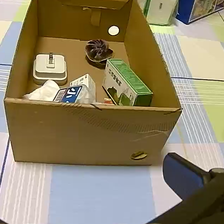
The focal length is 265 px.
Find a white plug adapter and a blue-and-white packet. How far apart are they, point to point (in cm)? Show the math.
White plug adapter: pixel (49, 69), depth ≈ 49.2 cm
Blue-and-white packet: pixel (75, 92), depth ≈ 38.7 cm
Gap in the image plane ≈ 6.4 cm
Depth gap = 49.2 - 38.7 = 10.5 cm
Distance = √(gap in the image plane² + depth gap²) = √(6.4² + 10.5²) = 12.3 cm
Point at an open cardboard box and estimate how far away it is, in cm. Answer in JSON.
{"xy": [91, 130], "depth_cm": 32.4}
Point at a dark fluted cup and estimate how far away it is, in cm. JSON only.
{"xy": [98, 50], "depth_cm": 53.9}
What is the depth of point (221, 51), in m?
0.653
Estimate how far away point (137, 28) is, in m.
0.513
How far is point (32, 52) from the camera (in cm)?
54.0
